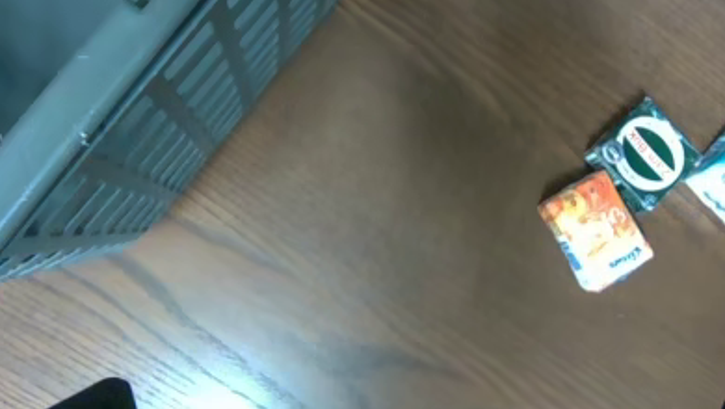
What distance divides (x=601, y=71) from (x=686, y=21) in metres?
0.09

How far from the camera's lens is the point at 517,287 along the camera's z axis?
0.44 m

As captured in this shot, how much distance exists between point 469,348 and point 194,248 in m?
0.21

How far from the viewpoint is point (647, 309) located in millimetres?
441

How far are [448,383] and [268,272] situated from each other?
0.15 m

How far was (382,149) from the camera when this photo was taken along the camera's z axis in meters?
0.45

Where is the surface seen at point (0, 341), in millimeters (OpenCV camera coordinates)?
(-234, 89, 418)

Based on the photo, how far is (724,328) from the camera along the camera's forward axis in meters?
0.44

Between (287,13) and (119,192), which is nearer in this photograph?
(119,192)

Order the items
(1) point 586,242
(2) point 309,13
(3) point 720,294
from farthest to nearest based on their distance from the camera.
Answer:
(3) point 720,294 > (1) point 586,242 > (2) point 309,13

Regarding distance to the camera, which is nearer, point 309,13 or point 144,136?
point 144,136

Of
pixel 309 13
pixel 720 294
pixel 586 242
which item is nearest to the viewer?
pixel 309 13

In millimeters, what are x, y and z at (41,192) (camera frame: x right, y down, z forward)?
(-91, -4, 183)

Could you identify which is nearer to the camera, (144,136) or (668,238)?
(144,136)

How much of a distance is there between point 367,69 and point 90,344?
0.881 ft

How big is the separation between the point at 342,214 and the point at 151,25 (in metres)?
0.26

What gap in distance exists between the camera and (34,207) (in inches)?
7.22

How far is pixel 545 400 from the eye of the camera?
430 mm

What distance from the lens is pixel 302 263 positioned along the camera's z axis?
43.3 cm

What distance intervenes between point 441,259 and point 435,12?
189 millimetres

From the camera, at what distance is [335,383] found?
1.395 feet

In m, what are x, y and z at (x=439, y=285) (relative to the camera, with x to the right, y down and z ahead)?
(0.057, 0.059, 0.436)

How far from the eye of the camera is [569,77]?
0.46 m
